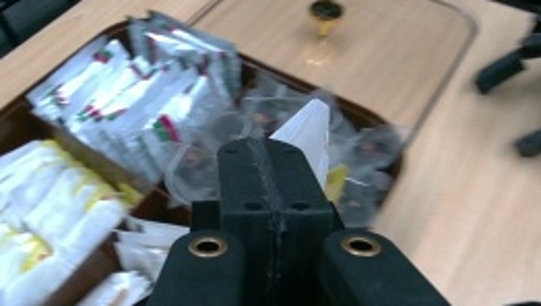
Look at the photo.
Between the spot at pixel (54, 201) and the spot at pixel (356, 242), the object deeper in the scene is the spot at pixel (54, 201).
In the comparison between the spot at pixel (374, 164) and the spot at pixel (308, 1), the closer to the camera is the spot at pixel (374, 164).
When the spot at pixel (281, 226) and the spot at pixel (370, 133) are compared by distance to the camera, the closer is the spot at pixel (281, 226).
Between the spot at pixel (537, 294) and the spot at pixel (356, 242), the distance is 28.6 centimeters.
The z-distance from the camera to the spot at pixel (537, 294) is 30.6 centimeters.
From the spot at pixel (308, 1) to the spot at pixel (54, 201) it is 34.1 centimeters.
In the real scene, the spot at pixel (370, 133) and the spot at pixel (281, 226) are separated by 22.7 centimeters, point to point.
